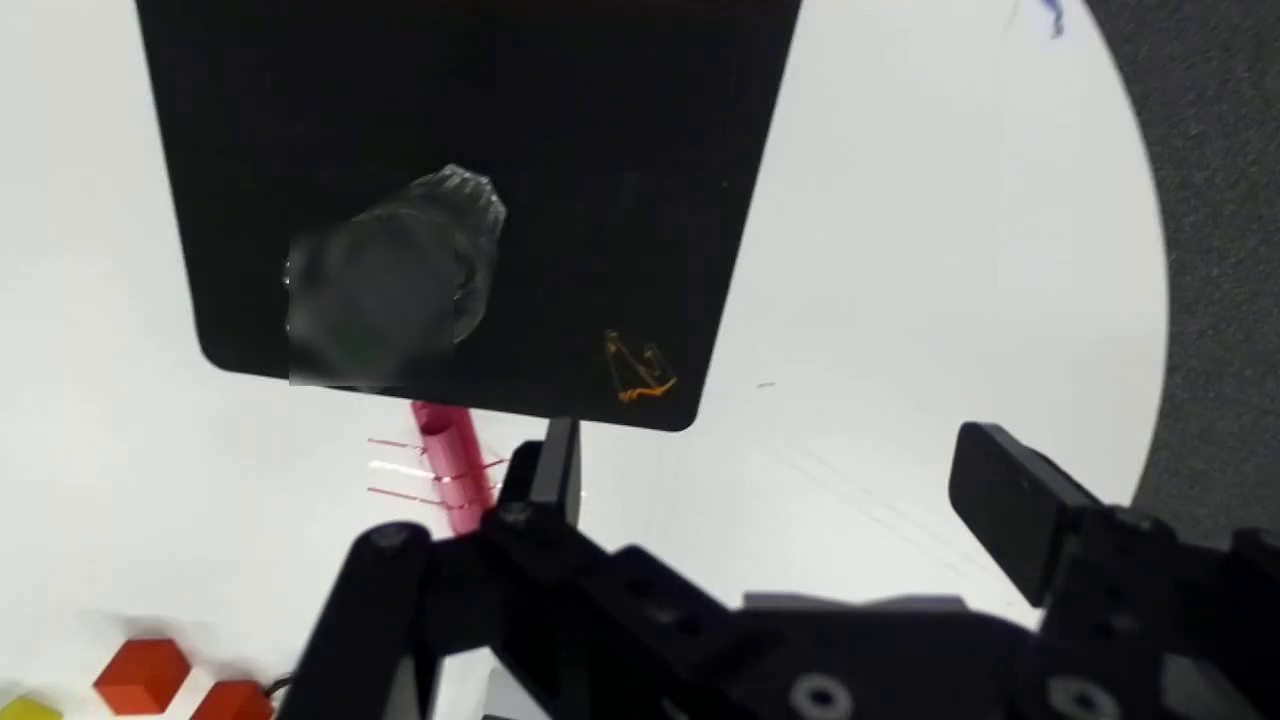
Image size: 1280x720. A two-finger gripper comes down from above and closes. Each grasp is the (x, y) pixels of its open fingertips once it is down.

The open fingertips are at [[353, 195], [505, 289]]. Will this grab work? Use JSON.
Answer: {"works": true}

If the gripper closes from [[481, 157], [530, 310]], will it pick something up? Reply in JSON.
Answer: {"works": false, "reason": "slips"}

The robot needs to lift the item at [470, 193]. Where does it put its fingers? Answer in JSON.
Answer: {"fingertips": [[302, 234], [407, 369]]}

